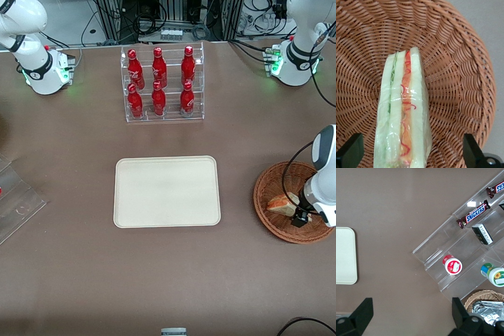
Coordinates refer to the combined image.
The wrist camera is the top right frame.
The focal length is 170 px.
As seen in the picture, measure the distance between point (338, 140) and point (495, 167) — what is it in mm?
256

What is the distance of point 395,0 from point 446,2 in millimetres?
65

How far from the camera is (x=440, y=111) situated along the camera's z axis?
260 mm

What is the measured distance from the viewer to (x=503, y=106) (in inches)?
10.45

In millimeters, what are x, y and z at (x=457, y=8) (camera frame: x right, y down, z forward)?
(56, -112, 246)

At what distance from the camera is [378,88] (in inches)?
10.43

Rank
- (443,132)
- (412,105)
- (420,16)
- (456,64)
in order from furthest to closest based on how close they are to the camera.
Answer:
(443,132)
(456,64)
(420,16)
(412,105)

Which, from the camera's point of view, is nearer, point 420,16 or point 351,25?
point 420,16

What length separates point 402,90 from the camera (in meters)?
0.193

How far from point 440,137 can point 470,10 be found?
199 mm

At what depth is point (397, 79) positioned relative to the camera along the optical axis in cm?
20.2

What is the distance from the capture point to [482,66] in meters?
0.203

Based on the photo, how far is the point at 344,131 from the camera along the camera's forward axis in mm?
283

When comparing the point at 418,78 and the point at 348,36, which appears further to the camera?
the point at 348,36

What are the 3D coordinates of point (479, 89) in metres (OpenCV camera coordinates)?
(0.077, 0.008, 0.217)

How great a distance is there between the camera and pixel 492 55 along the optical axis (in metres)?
0.253

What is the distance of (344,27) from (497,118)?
27.2cm
